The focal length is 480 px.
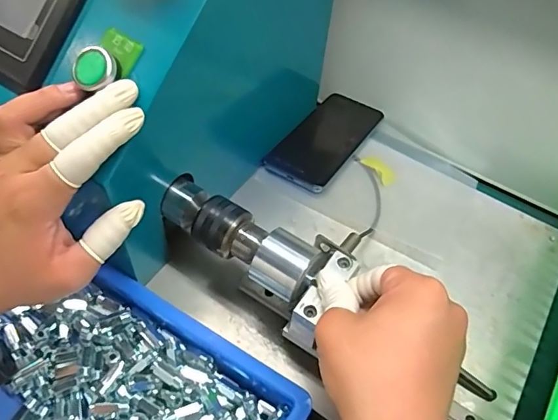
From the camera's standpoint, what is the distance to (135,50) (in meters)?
0.311

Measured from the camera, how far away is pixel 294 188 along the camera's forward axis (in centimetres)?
48.8

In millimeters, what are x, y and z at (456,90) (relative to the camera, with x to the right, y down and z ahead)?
(195, -132, 531)

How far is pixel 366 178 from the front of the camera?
51.1 centimetres

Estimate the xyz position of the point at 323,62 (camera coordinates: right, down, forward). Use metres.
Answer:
(0.050, -0.165, 0.539)

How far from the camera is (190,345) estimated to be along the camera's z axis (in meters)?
0.394

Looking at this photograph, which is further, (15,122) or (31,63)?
(31,63)

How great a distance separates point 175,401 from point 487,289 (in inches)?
11.31

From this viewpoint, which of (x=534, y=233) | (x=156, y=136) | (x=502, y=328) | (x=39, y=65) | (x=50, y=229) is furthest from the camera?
(x=156, y=136)

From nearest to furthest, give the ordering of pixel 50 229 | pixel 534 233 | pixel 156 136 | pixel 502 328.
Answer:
pixel 50 229, pixel 502 328, pixel 534 233, pixel 156 136

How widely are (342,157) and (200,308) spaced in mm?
218

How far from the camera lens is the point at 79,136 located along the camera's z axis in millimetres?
291

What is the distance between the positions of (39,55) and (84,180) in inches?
4.16

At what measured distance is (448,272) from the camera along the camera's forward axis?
44.9cm

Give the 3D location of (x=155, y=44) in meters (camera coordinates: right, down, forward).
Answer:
(-0.079, -0.106, 0.310)

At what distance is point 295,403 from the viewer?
13.87 inches

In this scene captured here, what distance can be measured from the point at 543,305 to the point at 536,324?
0.075 ft

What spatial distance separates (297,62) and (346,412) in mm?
381

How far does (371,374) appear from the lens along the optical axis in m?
0.251

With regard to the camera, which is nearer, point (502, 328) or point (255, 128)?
point (502, 328)

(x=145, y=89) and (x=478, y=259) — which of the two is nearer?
(x=145, y=89)

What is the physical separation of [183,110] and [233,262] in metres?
0.191

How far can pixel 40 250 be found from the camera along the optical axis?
294 mm
